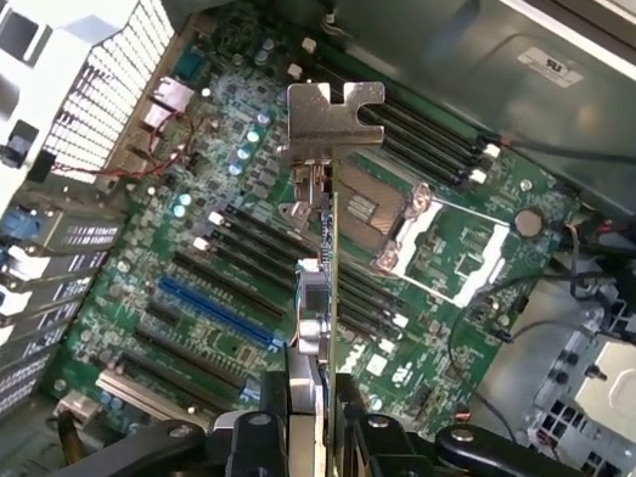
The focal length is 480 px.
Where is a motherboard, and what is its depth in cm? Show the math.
Pixel: (187, 315)
Edge pixels: (119, 181), (482, 376)
Span in the image = √((482 − 119)² + (376 − 181)²) = 412 px
Physical span ≈ 29.8 cm
Depth = focal length × physical span ÷ span in the image = 480 × 29.8 ÷ 412 = 34.7 cm
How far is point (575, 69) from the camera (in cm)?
22.8
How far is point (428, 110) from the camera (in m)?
0.343
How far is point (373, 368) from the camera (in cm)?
35.1
